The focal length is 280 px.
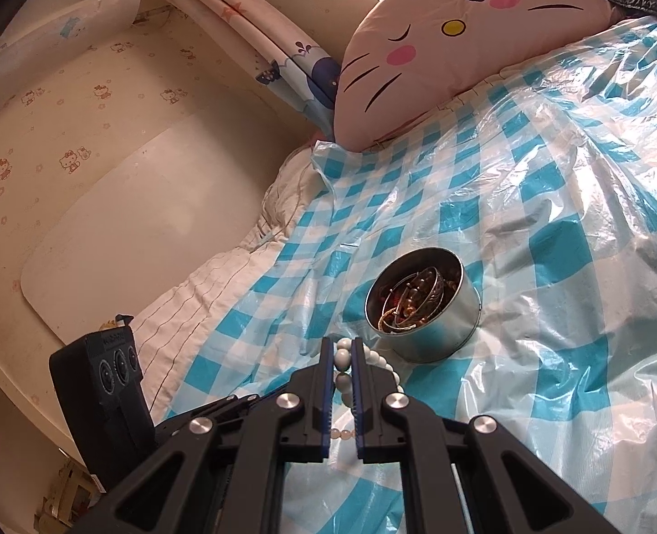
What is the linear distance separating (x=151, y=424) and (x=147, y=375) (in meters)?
0.372

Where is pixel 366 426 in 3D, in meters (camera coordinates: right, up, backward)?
(0.010, -0.044, -0.068)

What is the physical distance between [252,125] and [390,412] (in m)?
1.353

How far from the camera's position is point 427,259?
26.3 centimetres

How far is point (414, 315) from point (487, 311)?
0.066 meters

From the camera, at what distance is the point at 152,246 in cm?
77.3

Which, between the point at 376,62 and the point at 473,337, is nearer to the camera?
the point at 473,337

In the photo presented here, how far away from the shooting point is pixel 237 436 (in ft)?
0.216

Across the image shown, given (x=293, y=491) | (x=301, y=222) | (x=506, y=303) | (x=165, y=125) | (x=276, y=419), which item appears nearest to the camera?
(x=276, y=419)

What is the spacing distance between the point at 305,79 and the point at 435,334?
3.365 feet

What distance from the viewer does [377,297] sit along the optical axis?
0.274 m

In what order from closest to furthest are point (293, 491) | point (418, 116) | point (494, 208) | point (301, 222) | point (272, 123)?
point (293, 491)
point (494, 208)
point (301, 222)
point (418, 116)
point (272, 123)

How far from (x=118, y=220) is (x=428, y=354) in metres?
0.938

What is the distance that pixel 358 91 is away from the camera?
78.5 cm

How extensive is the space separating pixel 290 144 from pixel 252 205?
43.6 centimetres

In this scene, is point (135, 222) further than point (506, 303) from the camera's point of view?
Yes

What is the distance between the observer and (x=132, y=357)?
147mm

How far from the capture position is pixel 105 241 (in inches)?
26.34

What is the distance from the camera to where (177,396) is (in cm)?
38.5

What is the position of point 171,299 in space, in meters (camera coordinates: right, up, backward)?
(-0.375, -0.074, -0.591)

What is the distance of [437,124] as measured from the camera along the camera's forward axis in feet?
2.237

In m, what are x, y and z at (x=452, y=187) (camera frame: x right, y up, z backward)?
(0.185, 0.121, -0.380)

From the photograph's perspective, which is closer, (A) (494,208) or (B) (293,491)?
(B) (293,491)
